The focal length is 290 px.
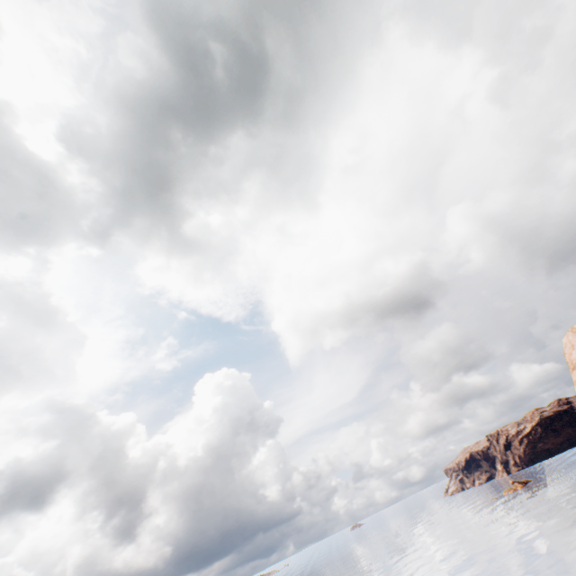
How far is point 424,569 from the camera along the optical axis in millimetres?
54062

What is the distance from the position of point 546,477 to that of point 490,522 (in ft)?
104

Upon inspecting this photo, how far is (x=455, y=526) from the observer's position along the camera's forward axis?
251 ft

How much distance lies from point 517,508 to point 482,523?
8209 millimetres

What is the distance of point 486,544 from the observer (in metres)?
50.3

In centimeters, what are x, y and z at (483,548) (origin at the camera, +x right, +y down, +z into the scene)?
(3350, 4458, 4928)

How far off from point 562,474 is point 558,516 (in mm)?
38634

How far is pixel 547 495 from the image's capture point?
6188 centimetres

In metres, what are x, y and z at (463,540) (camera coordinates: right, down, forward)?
(36.53, 52.68, 60.09)

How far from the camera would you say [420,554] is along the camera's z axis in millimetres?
65500

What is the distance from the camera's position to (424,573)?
51625 mm

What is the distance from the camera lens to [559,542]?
37688mm

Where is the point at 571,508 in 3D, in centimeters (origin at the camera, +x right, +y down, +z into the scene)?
(4686, 3632, 4753)

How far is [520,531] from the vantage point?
4859 centimetres

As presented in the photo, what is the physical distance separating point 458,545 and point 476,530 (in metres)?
7.88

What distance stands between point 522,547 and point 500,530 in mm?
16024

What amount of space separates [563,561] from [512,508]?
43.6 m

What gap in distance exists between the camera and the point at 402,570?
60.5m

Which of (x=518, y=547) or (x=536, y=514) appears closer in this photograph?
(x=518, y=547)
